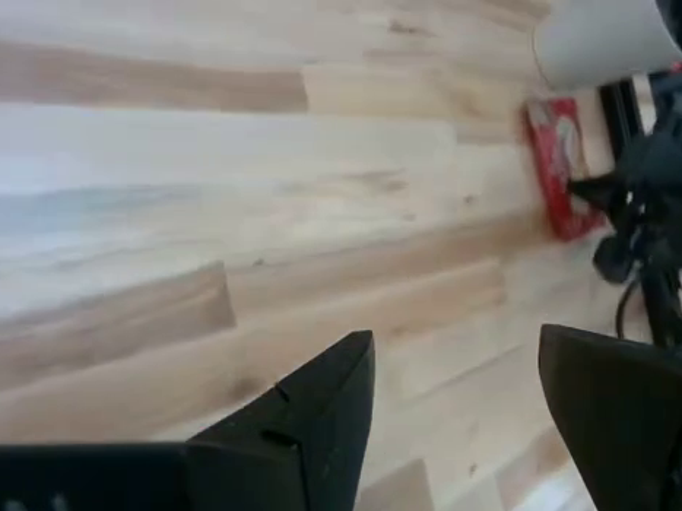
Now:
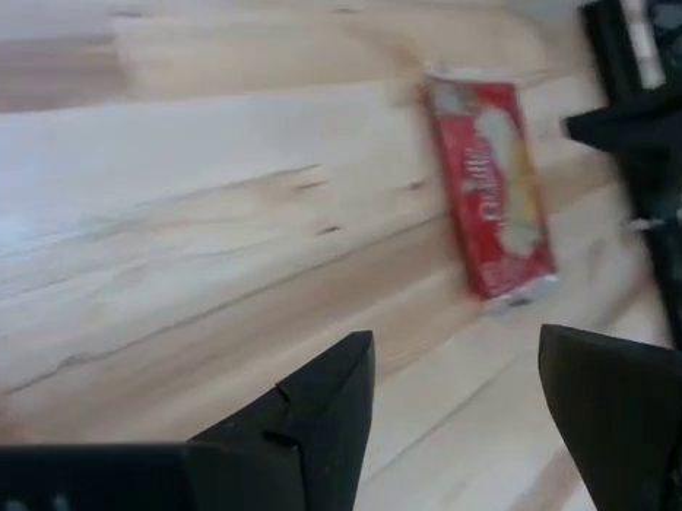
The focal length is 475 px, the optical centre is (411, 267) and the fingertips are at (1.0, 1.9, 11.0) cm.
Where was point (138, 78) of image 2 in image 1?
[310, 100]
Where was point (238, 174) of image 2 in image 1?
[362, 167]
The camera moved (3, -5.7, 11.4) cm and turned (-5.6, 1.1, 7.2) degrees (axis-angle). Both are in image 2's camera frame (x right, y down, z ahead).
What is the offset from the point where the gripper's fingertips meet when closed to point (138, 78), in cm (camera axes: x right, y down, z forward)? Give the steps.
In image 1: (310, 100)
Lens distortion: small
Corrected for the turn = (310, 100) rotated by (5.6, -1.1, -7.2) degrees = (272, 60)
Disparity in x = 272 - 138 = 134 px
Pixels from centre = 272 - 411 = -139 px
Depth = (focal length * move right - pixels from centre * move ahead) / disparity = (475 * 3 - (-139) * 11.4) / 134 = (1425 - (-1584.6)) / 134 = 3009.6 / 134 = 22.5 cm
Right of the camera ~ -13.2 cm
Down from the camera ~ -9.1 cm
From the fingertips = (right, down, depth) - fingertips = (-13.2, -9.1, 22.5) - (1.0, 1.9, 11.0) = (-14.2, -11.0, 11.5) cm
Is that point where the fingertips would close? no
